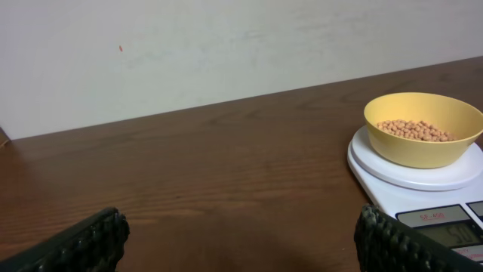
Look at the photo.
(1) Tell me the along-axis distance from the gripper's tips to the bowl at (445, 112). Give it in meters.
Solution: 0.222 meters.
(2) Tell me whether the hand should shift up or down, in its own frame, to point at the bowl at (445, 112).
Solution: Down.
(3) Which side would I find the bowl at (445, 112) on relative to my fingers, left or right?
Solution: Right.
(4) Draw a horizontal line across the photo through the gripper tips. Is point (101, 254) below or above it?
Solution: Below.
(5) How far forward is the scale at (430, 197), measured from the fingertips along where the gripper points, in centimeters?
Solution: 13.3 centimeters.
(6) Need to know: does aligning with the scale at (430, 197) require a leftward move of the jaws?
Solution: No.
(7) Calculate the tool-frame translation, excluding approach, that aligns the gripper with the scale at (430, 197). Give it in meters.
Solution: Right: 0.200 meters and down: 0.100 meters.
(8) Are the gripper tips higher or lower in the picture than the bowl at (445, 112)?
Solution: Lower.
